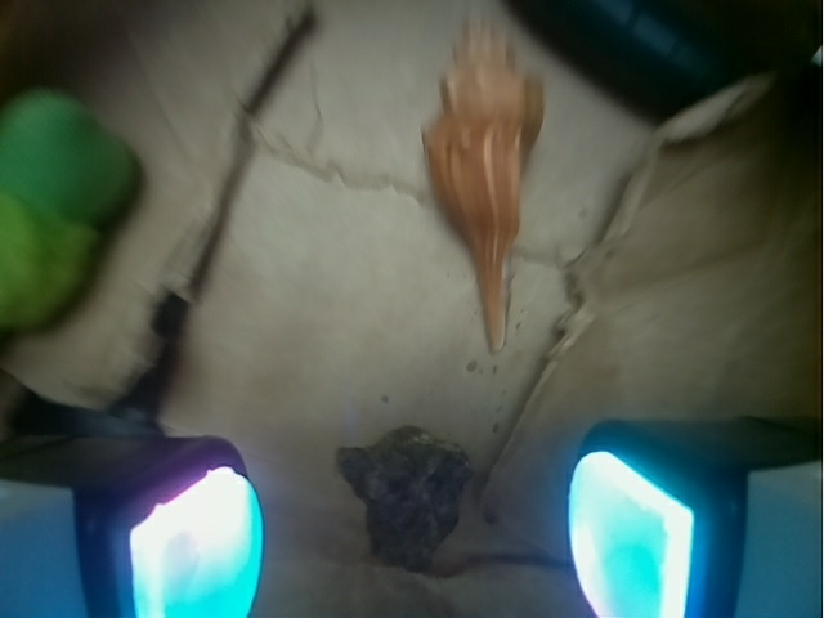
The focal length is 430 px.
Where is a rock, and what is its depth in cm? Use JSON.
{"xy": [410, 496], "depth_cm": 10.1}
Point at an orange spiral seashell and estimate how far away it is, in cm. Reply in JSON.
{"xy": [486, 168], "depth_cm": 9.1}
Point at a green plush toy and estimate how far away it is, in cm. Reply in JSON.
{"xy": [52, 218], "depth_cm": 9.5}
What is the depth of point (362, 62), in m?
0.12
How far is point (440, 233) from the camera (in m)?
0.12
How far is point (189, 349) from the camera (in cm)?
12.5
